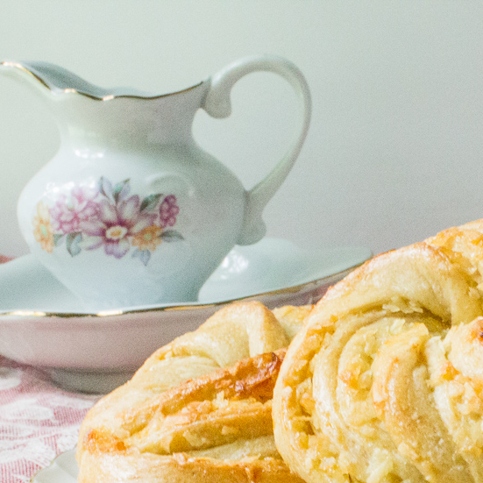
Q: length the pitcher handle please
Answer in m. Roughly is fine.
A: 0.05 m
Q: How wide is the white porcelain pitcher where the fingers would close on it? Answer in m. Roughly is fine.
A: 0.09 m
Q: Would the pitcher handle make it through a 0.016 m-wide passage?
A: Nope
